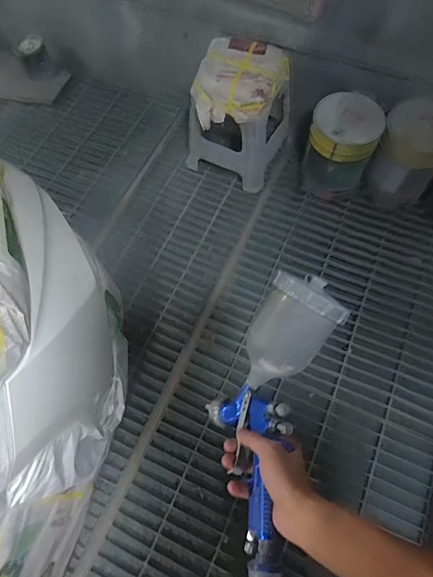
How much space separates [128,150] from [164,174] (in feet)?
0.86

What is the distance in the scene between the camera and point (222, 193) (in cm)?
171.9

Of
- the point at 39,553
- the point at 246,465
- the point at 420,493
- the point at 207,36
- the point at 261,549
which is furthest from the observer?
the point at 207,36

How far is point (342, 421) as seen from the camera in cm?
134.4

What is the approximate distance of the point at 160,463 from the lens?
1325 millimetres

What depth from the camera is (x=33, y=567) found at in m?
0.88

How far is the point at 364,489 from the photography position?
4.130 feet

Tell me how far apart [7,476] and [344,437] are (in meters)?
1.05

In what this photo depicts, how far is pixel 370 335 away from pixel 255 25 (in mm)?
1255

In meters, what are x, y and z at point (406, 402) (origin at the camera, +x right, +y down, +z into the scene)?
(0.650, 0.390, 1.363)

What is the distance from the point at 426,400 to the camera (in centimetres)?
136.6

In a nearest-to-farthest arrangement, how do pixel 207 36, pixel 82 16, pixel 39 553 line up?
pixel 39 553
pixel 207 36
pixel 82 16

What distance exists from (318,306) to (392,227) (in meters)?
1.34

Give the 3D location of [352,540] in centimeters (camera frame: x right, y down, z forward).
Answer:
(12.8, 23.8, 37.5)

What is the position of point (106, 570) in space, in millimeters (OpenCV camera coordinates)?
(-337, 867, 1222)

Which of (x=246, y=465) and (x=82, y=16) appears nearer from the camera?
(x=246, y=465)

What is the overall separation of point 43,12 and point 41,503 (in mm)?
2089

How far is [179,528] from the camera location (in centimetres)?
125.5

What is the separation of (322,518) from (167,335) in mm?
1131

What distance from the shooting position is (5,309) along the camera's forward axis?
0.58 meters

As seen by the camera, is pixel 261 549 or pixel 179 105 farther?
pixel 179 105

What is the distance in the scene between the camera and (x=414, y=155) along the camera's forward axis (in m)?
1.46

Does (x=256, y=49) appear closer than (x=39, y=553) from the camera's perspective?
No
